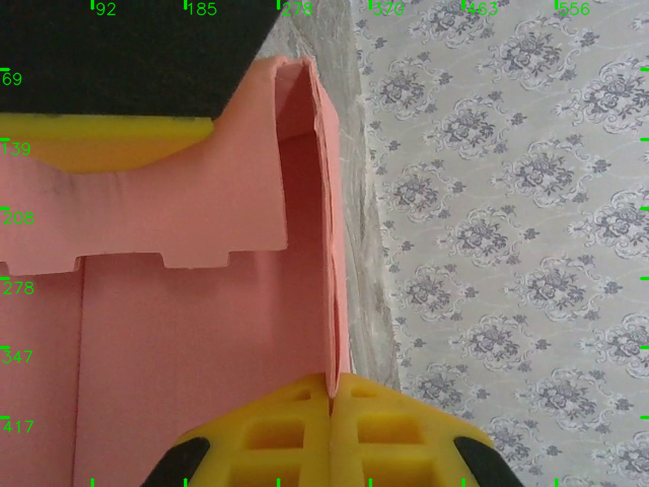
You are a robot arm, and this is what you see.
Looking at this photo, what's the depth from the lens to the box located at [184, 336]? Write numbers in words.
five inches
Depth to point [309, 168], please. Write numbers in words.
four inches
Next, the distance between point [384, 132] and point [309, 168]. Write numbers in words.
fourteen inches
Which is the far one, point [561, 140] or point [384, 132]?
point [384, 132]
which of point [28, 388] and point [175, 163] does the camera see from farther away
point [28, 388]
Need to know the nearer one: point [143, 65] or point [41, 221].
point [143, 65]
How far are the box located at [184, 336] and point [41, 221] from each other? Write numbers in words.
two inches
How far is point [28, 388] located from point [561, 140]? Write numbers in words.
seventeen inches
